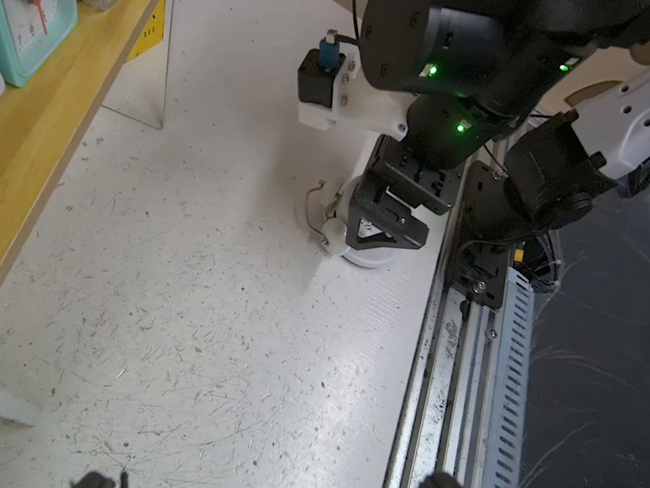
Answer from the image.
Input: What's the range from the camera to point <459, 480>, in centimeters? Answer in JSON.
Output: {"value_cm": 36.9}
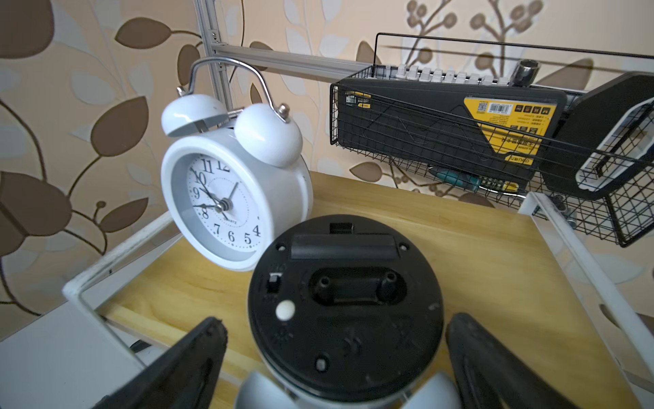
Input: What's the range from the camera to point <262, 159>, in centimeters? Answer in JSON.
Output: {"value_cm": 11.5}
